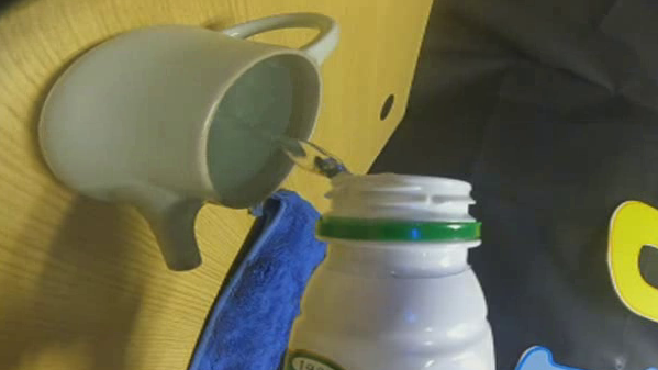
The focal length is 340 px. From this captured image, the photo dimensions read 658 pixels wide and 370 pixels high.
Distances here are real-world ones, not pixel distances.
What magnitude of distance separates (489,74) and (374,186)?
0.73 metres

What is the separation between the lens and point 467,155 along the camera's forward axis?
0.63 metres

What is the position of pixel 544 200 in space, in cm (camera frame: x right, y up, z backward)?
(41.4, -0.4, -55.1)

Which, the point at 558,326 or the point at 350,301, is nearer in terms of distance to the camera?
the point at 350,301

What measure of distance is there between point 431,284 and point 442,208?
0.070 feet

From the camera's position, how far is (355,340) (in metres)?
0.07

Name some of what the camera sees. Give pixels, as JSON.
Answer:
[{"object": "white water bottle", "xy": [390, 351]}, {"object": "open white teapot", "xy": [171, 121]}]

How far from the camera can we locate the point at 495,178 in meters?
0.60

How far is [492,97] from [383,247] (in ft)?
2.30

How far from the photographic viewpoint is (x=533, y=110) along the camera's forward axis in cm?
60.9

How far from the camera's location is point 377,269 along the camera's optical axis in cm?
7.5

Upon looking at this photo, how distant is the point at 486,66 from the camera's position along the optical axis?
0.65 metres

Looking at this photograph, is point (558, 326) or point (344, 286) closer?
point (344, 286)

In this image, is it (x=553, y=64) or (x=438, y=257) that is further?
(x=553, y=64)

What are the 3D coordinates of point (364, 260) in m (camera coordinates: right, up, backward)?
(0.008, -0.020, -0.076)

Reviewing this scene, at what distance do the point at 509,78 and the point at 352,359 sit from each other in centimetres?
76.8

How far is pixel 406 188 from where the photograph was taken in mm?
77

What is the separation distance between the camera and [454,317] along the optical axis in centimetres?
7.0
